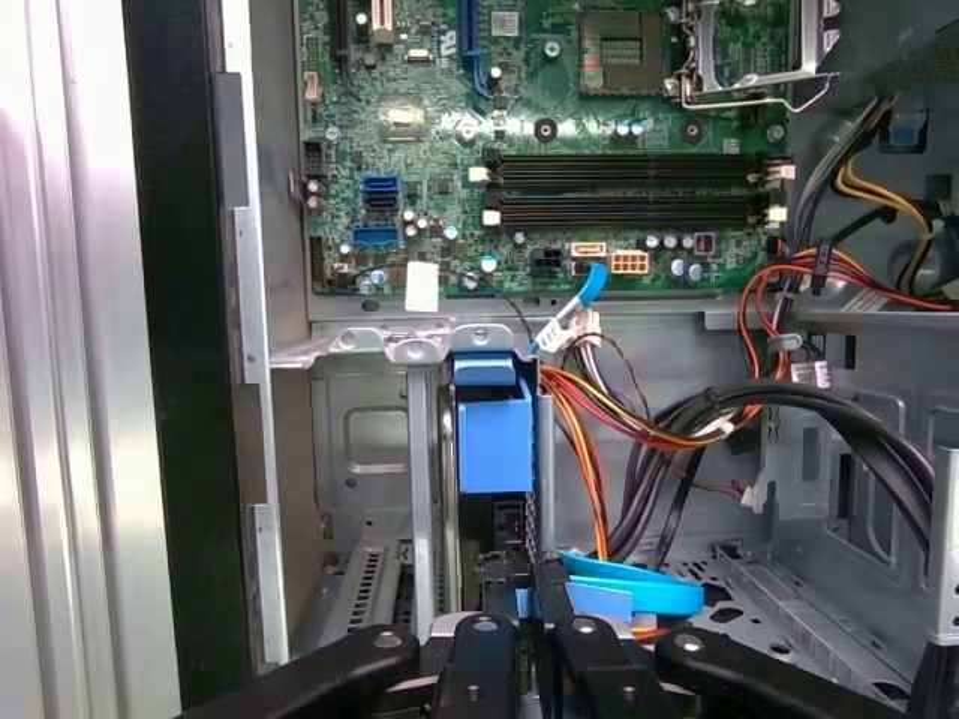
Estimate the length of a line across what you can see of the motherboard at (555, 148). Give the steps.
Real size ~ 25.0 cm
Opposite edges: (303, 148), (784, 148)
Size in the image = 784 - 303 = 481 px
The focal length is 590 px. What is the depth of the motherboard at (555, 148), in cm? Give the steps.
Depth = focal length * real size / size in the image = 590 * 25.0 / 481 = 30.7 cm
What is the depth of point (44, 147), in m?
0.31
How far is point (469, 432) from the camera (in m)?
0.17
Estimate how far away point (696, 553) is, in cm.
34.4
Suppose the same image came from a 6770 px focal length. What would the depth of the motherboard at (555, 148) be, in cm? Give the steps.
Depth = focal length * real size / size in the image = 6770 * 25.0 / 481 = 351.9 cm
